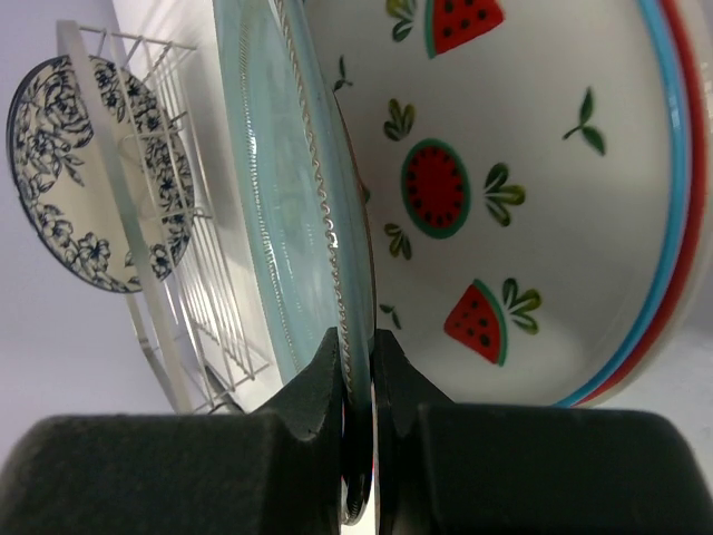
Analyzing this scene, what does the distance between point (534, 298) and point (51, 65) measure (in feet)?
1.286

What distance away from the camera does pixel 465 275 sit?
18.6 centimetres

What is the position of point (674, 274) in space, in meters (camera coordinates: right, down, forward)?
(0.086, 0.001, 0.120)

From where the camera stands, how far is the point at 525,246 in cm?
15.7

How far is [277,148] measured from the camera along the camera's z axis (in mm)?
229

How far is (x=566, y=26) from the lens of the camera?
12.5 centimetres

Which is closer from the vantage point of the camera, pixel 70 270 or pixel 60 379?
pixel 70 270

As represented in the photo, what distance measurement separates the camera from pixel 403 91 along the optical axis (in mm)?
185

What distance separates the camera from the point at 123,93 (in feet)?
1.302

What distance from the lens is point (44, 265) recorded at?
0.761 metres

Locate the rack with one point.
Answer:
[189, 245]

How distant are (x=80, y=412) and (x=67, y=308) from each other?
220 millimetres

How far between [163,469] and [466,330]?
17.3 cm

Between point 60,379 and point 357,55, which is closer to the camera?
point 357,55

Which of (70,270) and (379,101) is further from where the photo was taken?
(70,270)

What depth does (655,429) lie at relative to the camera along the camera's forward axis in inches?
1.33

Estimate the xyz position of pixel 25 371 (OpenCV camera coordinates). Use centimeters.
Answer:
(-61.0, 18.3, 78.5)

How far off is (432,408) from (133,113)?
473 millimetres
